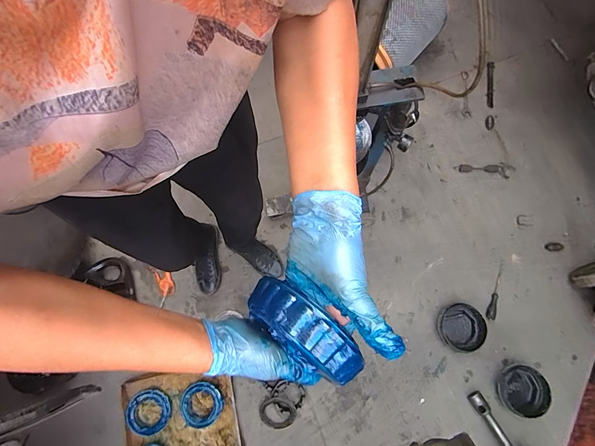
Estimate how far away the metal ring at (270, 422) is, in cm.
112.2
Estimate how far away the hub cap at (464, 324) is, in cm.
119.8
